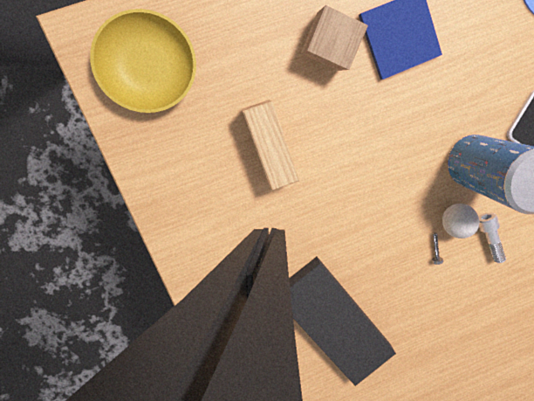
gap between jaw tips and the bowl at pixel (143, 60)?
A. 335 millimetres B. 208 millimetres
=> A
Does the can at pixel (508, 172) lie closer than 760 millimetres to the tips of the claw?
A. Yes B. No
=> A
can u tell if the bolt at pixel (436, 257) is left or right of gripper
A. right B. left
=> A
